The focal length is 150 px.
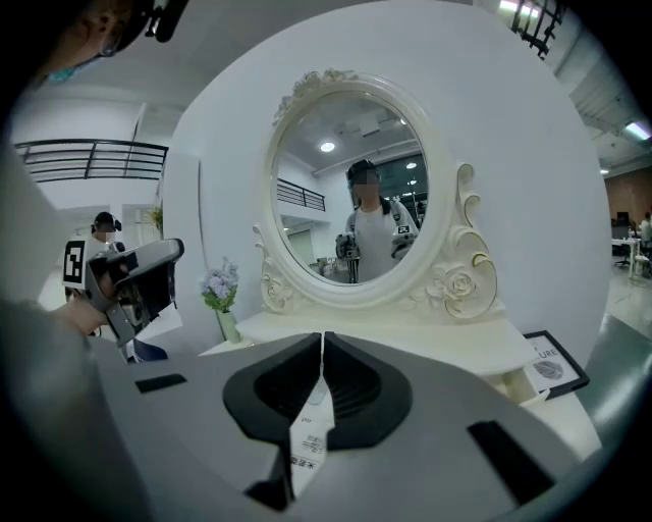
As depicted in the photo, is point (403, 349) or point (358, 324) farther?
point (358, 324)

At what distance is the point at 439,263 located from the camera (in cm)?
26.9

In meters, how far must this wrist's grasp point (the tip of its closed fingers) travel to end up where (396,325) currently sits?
0.301

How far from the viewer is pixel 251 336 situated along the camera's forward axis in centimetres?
40.4

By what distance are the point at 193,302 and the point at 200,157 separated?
1.022m

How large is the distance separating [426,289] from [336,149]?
1.394 ft

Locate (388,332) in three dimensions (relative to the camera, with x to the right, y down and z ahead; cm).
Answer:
(13.8, 16.8, 31.1)

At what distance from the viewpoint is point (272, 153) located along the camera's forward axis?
0.445 meters

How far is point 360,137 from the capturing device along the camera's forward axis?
13.55 inches

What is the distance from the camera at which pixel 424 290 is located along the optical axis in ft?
0.953

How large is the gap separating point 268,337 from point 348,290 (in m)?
0.250

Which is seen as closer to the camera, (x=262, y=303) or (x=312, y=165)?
(x=312, y=165)

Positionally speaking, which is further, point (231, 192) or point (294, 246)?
point (231, 192)

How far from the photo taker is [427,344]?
0.782ft

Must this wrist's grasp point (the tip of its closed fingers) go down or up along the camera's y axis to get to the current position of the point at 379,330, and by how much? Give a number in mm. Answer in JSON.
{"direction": "down", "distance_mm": 118}

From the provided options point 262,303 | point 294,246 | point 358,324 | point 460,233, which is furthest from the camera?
point 262,303

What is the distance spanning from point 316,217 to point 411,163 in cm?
28.7

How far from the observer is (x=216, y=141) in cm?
67.6

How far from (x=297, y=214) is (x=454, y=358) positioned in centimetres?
51.6

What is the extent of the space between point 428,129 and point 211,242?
106.2 cm

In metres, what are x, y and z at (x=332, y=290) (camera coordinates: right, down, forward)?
(0.014, 0.084, 0.393)

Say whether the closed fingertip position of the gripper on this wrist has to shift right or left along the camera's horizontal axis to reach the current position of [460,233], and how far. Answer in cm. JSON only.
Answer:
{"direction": "right", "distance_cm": 26.0}

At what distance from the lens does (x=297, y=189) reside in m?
0.463

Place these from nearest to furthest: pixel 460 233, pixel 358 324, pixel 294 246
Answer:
1. pixel 460 233
2. pixel 358 324
3. pixel 294 246

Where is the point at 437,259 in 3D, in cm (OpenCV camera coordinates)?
(22.1, 0.4, 26.9)

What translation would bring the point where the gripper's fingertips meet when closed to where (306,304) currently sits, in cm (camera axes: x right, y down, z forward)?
(-5.6, 8.8, 34.4)

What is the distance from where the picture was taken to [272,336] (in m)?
0.373
